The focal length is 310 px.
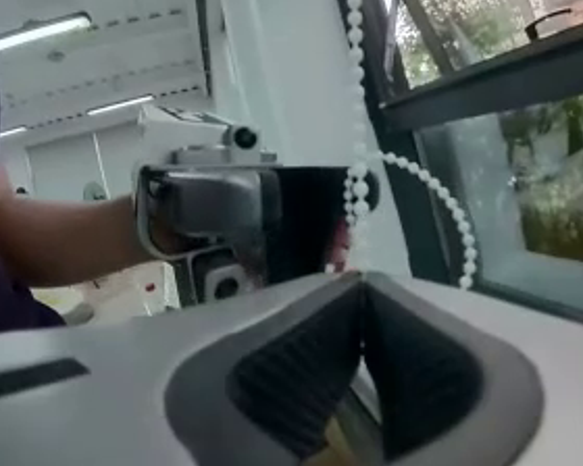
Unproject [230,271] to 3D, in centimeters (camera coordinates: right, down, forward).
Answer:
(-4.0, 2.6, 21.8)

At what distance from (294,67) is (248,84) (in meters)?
0.905

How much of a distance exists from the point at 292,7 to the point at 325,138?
0.372m

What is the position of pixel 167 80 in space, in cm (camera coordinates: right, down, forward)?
(-210.7, -229.2, 465.3)

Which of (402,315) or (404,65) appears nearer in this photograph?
(402,315)

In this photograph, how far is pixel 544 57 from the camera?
12.11 inches

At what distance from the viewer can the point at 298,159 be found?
783 millimetres

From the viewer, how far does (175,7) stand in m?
2.824

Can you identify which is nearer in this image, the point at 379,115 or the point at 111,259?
the point at 111,259

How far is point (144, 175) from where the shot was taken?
196 mm

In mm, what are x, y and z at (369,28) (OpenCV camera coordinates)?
(198, -553, 711)

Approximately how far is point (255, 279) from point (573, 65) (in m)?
0.474

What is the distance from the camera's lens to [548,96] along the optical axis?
33.7 centimetres

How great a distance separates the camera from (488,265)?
954mm

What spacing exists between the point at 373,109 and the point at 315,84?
0.589 ft

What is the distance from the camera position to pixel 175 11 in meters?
2.924

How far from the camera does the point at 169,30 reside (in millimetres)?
3097

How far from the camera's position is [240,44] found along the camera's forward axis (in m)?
1.483

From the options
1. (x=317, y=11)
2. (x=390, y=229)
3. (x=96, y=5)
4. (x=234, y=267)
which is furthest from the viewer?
(x=96, y=5)

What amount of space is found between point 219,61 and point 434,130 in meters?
3.177

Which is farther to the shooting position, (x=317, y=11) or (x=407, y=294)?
(x=317, y=11)

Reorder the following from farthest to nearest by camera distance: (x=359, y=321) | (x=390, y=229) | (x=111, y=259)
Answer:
(x=390, y=229), (x=111, y=259), (x=359, y=321)

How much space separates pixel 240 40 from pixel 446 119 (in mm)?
1338
